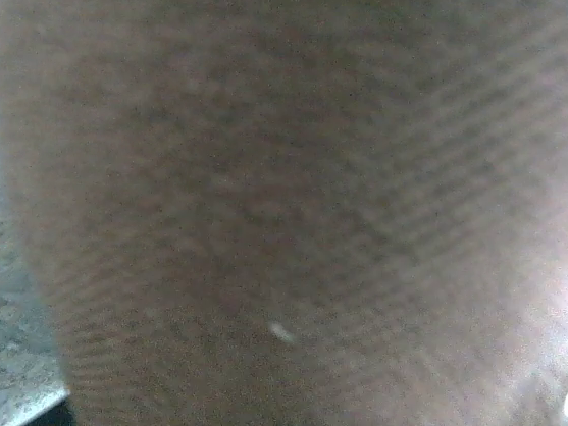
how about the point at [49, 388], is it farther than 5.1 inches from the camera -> no
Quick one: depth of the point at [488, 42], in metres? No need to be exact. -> 0.04 metres
